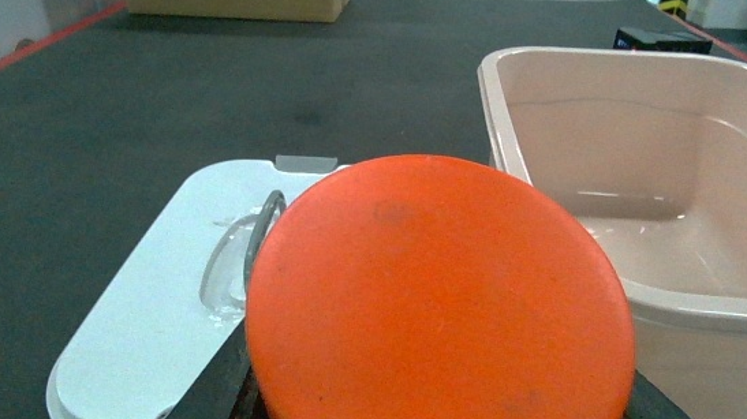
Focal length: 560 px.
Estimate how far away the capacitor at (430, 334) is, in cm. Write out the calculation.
Real size ≈ 4.5 cm
Edges: (247, 334), (634, 334)
Apparent size = 634 − 247 = 387 px
Distance from the camera = focal length × real size / apparent size = 560 × 4.5 / 387 = 6.5 cm
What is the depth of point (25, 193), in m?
0.56
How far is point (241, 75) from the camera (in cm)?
87.7
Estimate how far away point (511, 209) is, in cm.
6.9
